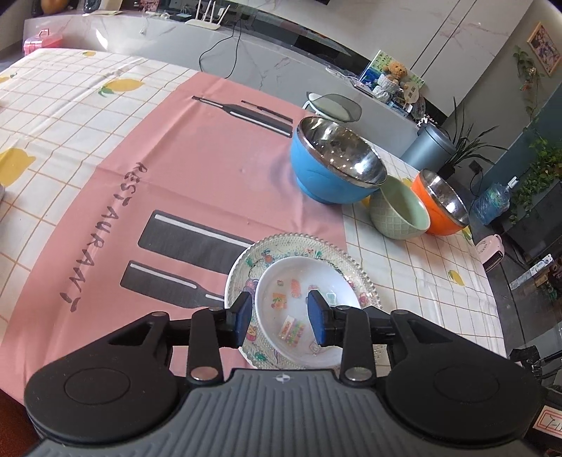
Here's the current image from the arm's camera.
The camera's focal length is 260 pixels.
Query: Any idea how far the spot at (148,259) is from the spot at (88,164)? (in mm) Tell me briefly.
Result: I get 137 millimeters.
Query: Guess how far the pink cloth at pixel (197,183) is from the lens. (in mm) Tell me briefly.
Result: It's about 265 millimeters away.
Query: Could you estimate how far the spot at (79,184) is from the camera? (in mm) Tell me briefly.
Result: It's 201 millimeters away.
